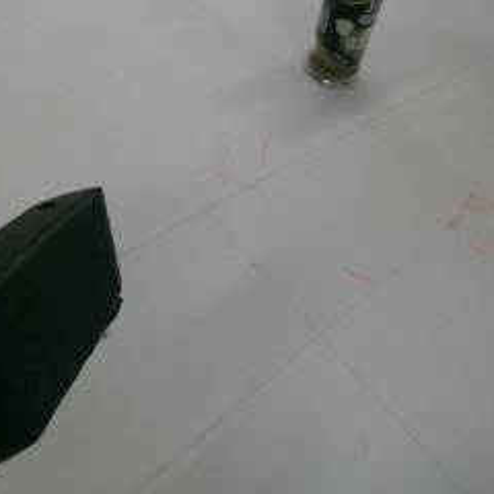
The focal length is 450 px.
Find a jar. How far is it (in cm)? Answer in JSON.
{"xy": [344, 38], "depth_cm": 29.4}
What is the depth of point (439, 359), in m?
0.227
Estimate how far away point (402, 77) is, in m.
0.354
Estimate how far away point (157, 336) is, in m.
0.201
